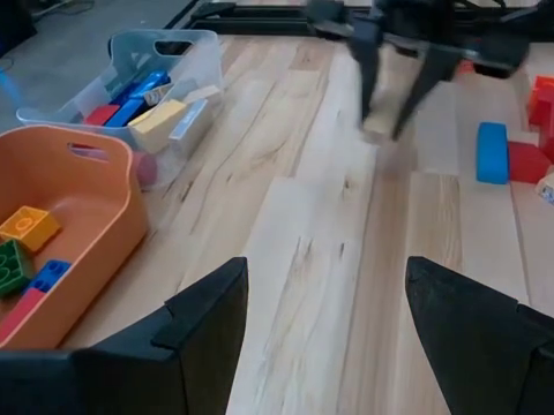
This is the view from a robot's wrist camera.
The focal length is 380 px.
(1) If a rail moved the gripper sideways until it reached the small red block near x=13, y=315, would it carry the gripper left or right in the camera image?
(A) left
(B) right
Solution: (A) left
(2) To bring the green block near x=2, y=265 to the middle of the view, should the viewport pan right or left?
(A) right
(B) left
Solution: (B) left
